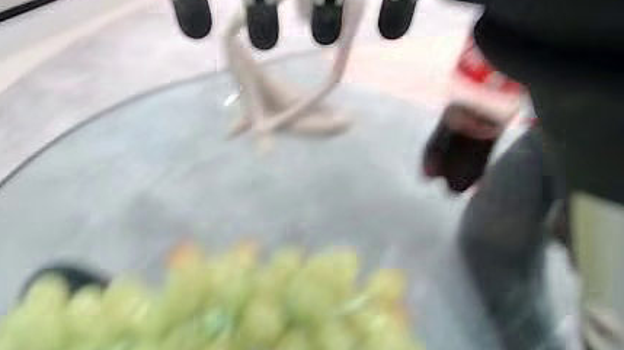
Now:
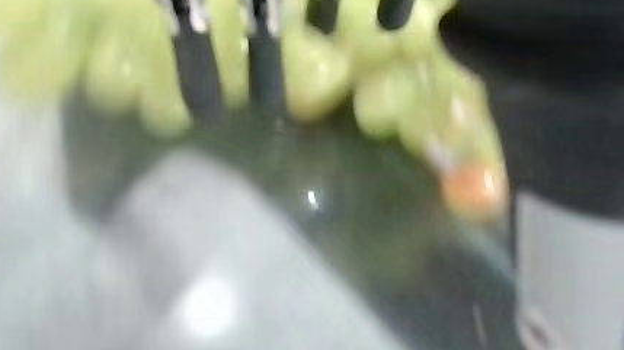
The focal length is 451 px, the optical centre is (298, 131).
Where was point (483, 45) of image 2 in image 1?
on the gripper
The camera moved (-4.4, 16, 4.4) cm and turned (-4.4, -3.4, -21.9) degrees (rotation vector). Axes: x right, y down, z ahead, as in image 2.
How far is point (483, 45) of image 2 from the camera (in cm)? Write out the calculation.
Match in image 1: it moves with the camera, so can't triangulate
Depth ≈ 6.1 cm
